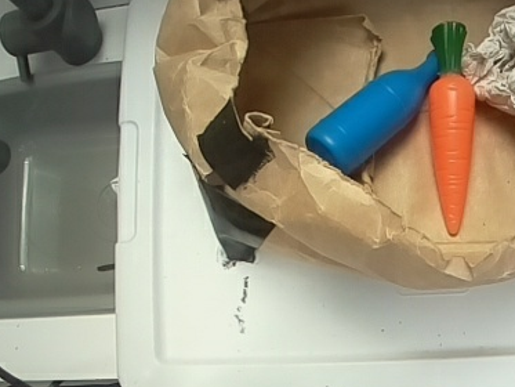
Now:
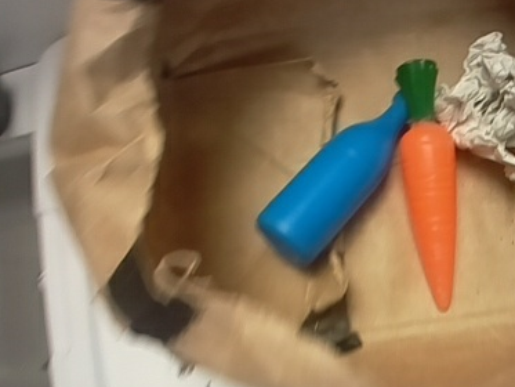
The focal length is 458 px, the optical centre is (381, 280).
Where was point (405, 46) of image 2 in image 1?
[441, 15]
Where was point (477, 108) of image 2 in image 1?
[496, 65]
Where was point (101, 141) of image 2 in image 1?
[200, 43]
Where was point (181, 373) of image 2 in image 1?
[225, 267]
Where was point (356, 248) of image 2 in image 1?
[384, 176]
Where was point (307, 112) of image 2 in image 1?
[354, 61]
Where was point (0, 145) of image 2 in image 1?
[90, 68]
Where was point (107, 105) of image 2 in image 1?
[209, 14]
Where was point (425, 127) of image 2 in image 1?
[452, 77]
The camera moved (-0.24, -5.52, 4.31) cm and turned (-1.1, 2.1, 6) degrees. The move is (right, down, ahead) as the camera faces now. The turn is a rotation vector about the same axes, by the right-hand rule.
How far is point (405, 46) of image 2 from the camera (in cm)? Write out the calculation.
Same point in image 1: (441, 15)
Lens distortion: too large to triangulate
Depth by eye ≈ 25.9 cm
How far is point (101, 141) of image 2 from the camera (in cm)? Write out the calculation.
Same point in image 1: (200, 43)
Lens distortion: too large to triangulate
Depth by eye ≈ 15.4 cm
